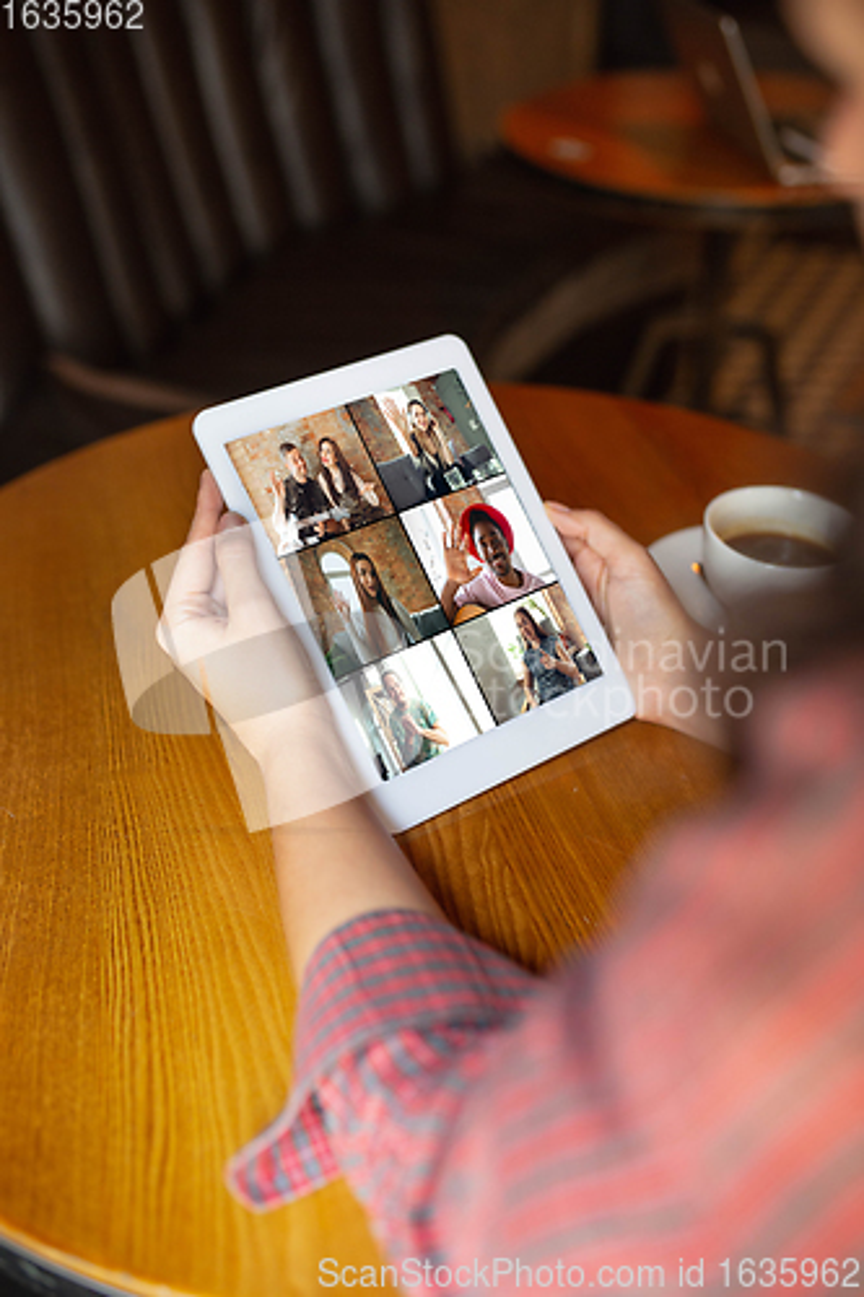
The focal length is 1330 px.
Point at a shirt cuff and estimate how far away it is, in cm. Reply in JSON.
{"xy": [364, 1015], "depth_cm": 55.6}
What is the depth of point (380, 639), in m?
0.704
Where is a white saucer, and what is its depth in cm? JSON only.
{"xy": [686, 577], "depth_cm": 80.4}
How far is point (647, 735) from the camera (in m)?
0.749
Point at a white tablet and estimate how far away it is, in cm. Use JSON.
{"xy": [419, 571], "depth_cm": 72.2}
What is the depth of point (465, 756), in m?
0.709
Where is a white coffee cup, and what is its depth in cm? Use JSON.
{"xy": [764, 522], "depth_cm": 77.4}
